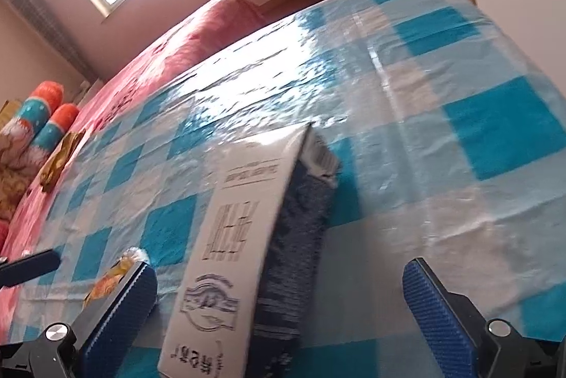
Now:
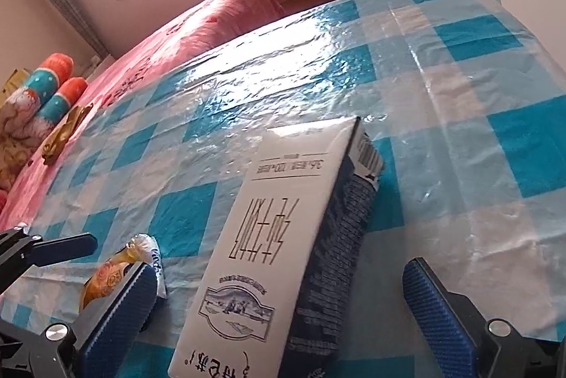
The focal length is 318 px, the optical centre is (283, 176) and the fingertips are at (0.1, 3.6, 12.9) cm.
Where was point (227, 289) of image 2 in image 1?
[202, 287]
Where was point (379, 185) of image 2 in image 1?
[338, 183]
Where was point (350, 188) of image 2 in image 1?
[307, 188]
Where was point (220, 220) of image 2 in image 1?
[201, 229]
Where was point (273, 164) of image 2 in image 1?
[238, 172]
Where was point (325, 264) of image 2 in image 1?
[285, 258]
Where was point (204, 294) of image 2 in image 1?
[184, 294]
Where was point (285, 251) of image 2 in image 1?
[247, 249]
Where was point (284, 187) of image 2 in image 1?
[246, 192]
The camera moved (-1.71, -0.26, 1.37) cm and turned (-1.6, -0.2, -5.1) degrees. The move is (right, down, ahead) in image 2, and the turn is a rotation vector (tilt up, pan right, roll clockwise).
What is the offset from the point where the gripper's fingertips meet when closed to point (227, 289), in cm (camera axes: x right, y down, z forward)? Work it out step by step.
Match in image 1: (202, 287)
Lens distortion: too large to triangulate
Depth ≈ 11.8 cm
Right of the camera ≈ -2.2 cm
Down from the camera ≈ 4.4 cm
Offset = (right, down, depth) - fingertips = (-2.2, 4.4, 11.8) - (0.1, 3.6, 12.9) = (-2.3, 0.8, -1.1) cm
Between the fingers? maybe
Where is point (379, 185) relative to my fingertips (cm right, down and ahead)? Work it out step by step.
Match in image 1: (338, 183)
Lens distortion: small
With the camera's turn undone = (338, 183) rotated by (1.6, 0.2, 5.1) degrees = (339, 179)
Parallax in x = 339 - 379 = -40 px
Pixels from centre = 339 - 283 = 56 px
Depth = (focal length × move right - pixels from centre × move ahead) / parallax = (318 × (-1.71) - 56 × 1.37) / (-40) = (-543.78 - 76.72) / (-40) = -620.5 / (-40) = 15.5 cm
Right of the camera ≈ 4.9 cm
Down from the camera ≈ 0.4 cm
Offset = (right, down, depth) - fingertips = (4.9, 0.4, 15.5) - (0.1, 3.6, 12.9) = (4.8, -3.2, 2.6) cm
Between the fingers? no
